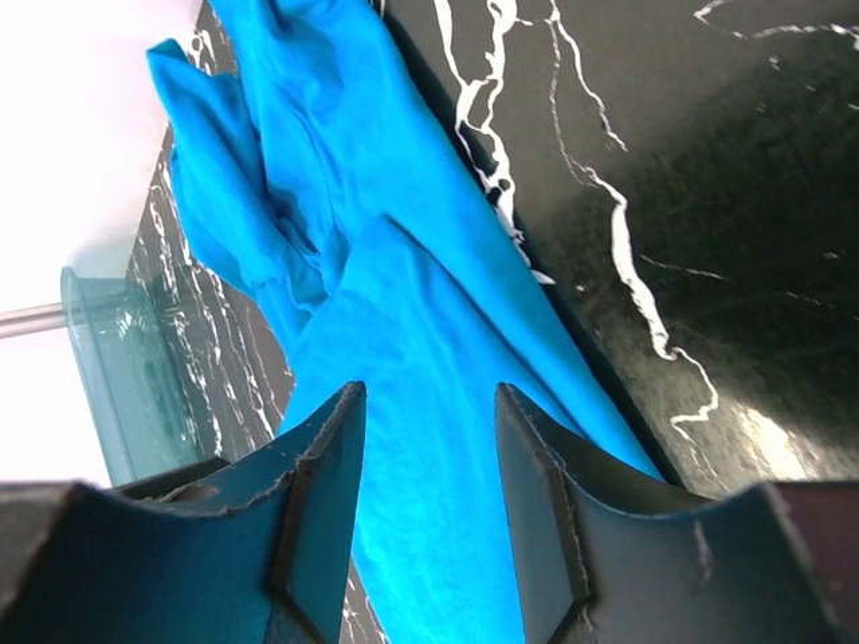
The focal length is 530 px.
Prompt: What distance along the pointing axis separates the jaws from the cloth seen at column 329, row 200? Don't use digits.
Response: five inches

Prompt: Does reaching the cloth mean moving the hand left or right?
Response: left

